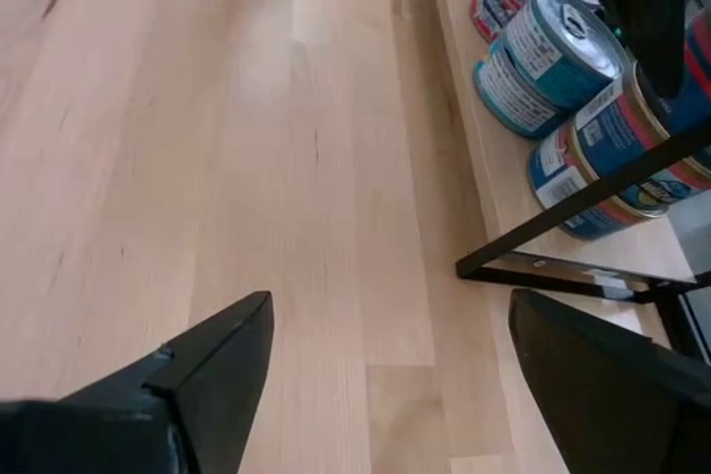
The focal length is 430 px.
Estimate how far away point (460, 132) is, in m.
0.359
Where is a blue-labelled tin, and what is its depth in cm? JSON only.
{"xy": [526, 112], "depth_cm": 29.2}
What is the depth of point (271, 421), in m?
0.200
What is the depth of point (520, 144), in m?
0.305
